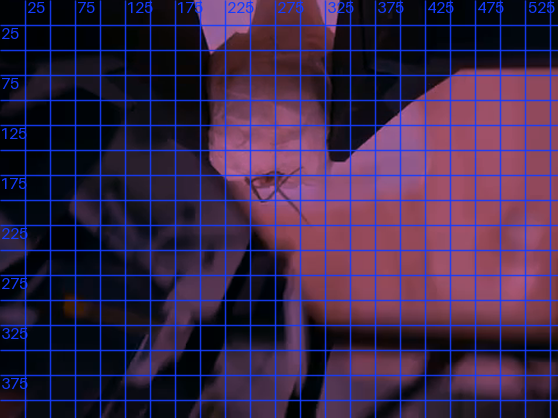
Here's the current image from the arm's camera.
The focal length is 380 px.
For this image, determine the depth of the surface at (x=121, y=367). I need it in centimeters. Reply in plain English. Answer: That's 180.1 centimeters.
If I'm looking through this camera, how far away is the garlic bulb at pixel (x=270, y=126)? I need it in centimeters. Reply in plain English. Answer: I'd estimate 9.0 centimeters.
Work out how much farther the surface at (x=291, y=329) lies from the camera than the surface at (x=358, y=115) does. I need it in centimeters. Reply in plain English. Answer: About 49.6 centimeters.
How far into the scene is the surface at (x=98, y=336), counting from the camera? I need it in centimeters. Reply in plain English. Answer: 175.9 centimeters or so.
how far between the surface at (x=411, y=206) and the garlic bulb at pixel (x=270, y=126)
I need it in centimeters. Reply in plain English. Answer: roughly 32.0 centimeters
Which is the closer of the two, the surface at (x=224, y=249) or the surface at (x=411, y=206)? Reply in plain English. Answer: Pretty sure it's the surface at (x=411, y=206).
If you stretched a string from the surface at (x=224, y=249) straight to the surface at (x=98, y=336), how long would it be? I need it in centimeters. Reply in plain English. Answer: 73.1 centimeters or so.
